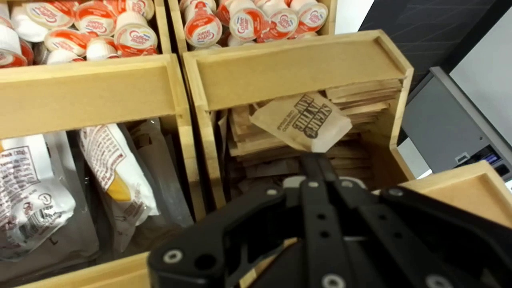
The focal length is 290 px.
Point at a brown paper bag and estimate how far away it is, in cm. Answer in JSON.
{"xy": [301, 118], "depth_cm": 19.1}
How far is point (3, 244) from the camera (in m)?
0.172
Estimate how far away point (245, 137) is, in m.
0.217
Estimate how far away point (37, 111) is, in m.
0.168
